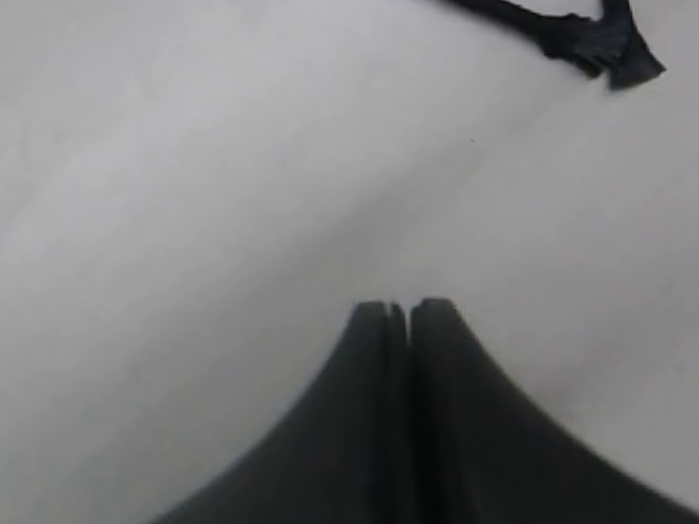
(1) I want to know how far the spot at (631, 79) is from the camera.
Solution: 239mm
(2) Is the spot at (647, 260) nearer than 180mm to the camera or not? (yes/no)
Solution: No
(3) Using depth, how far is the spot at (181, 396) from the spot at (240, 18)?
Solution: 112mm
(4) Compare the depth of the spot at (146, 159) and the spot at (360, 439). Which is farther?
Solution: The spot at (146, 159)
(5) Depth reading at the spot at (240, 18)?
Solution: 226mm
(6) Depth to the spot at (121, 404), please.
Solution: 236mm
(7) Depth of the spot at (181, 396) from the viewer?
Solution: 237mm
